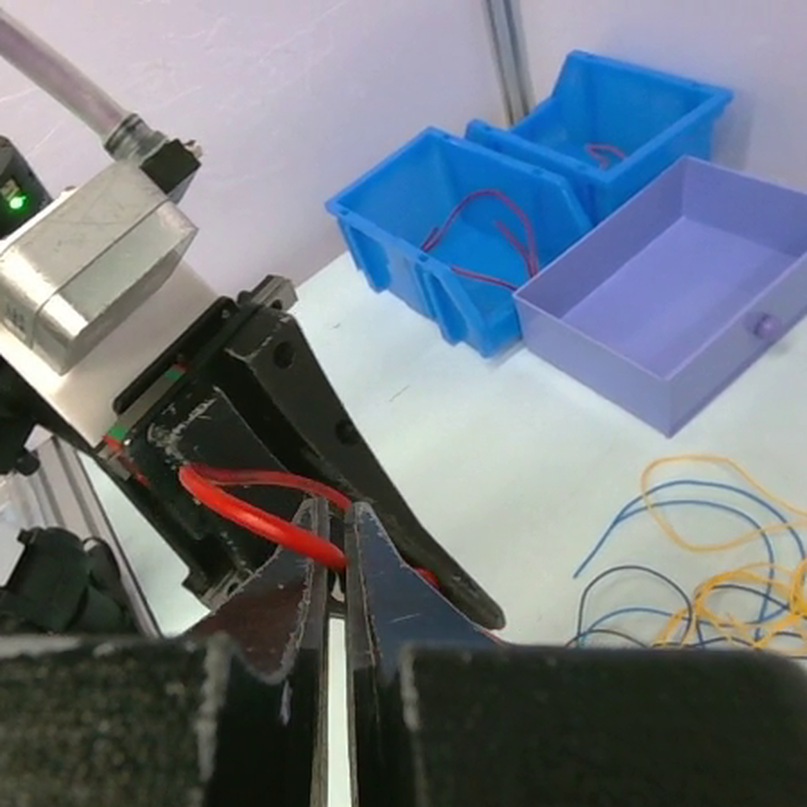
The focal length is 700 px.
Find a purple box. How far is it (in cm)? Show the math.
Position in the image: (705, 268)
Opposite edges: (578, 378), (786, 188)
Size in pixels = sqrt((786 - 578)^2 + (378 - 188)^2) = 282 px
True size ≈ 23.5 cm
Distance from the camera = focal length * true size / size in pixels = 700 * 23.5 / 282 = 58.3 cm
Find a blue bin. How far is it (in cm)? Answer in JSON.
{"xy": [402, 199], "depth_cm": 77.5}
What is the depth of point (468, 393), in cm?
66.3
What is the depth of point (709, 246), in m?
0.66
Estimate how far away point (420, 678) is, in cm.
3.4
